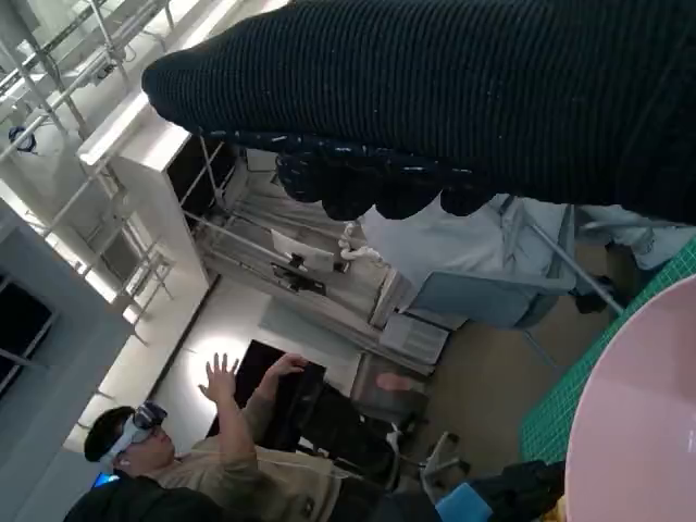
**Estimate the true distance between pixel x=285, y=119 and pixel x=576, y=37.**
Approximately 5.4 cm.

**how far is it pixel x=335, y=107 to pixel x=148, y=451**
Approximately 126.8 cm.

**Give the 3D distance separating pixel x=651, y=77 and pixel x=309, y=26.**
Approximately 6.0 cm.

